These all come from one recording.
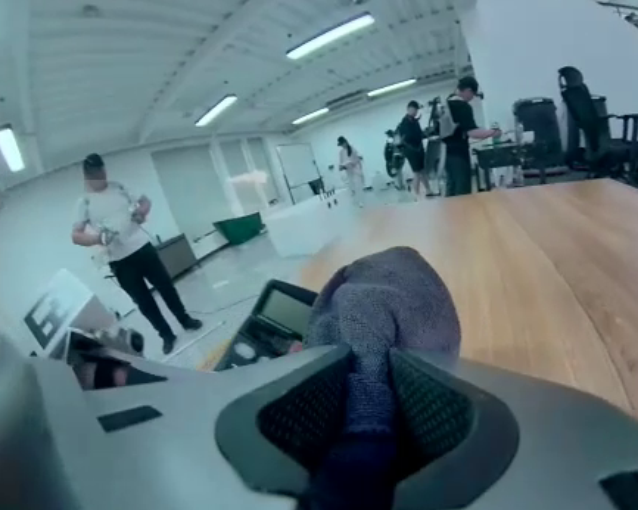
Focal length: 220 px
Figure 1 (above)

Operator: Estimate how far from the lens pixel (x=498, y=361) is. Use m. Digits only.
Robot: 0.16
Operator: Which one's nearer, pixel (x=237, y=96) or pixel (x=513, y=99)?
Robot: pixel (x=513, y=99)
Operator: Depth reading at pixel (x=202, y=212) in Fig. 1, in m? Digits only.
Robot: 5.29
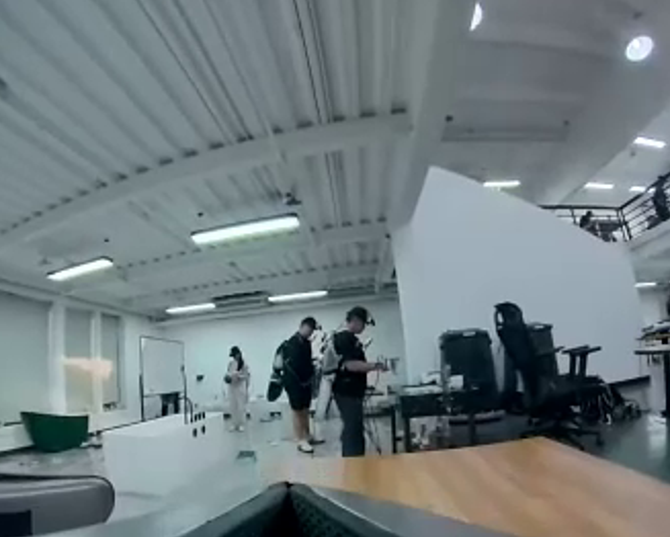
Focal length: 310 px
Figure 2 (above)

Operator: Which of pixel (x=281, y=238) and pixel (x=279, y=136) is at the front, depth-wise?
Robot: pixel (x=279, y=136)
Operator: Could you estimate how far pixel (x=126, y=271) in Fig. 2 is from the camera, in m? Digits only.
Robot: 4.26
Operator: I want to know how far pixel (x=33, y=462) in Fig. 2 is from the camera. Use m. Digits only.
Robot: 2.48
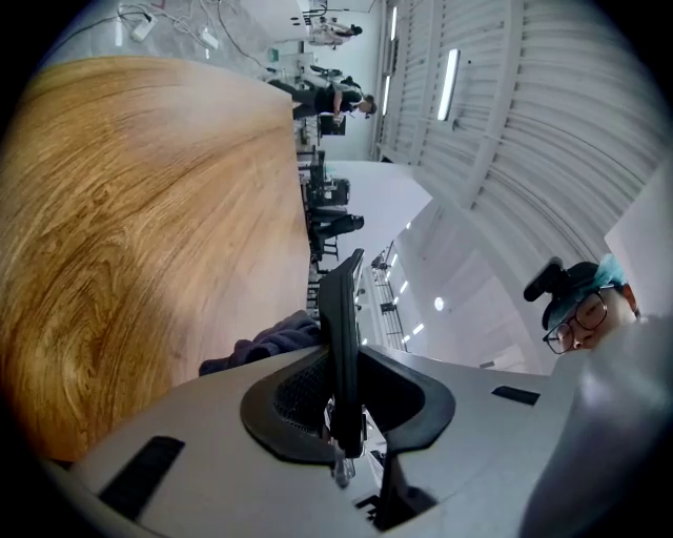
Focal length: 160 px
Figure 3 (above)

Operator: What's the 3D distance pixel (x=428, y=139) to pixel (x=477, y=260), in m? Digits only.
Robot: 3.93
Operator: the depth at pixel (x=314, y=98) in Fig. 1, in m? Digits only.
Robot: 4.78
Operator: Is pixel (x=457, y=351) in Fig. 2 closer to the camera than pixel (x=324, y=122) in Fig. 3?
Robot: no
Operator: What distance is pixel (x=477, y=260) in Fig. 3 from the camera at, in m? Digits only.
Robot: 4.17
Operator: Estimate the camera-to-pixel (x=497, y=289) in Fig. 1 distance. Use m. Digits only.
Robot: 0.24
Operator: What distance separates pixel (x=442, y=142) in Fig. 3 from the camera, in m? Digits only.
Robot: 2.12
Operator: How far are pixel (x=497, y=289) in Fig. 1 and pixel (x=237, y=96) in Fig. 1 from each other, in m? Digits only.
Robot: 5.02
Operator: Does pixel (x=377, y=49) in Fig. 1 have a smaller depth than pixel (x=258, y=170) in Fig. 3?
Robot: no
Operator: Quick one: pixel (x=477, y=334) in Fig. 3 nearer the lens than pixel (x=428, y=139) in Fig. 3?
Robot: no
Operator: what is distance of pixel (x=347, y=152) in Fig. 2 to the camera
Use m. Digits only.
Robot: 2.80
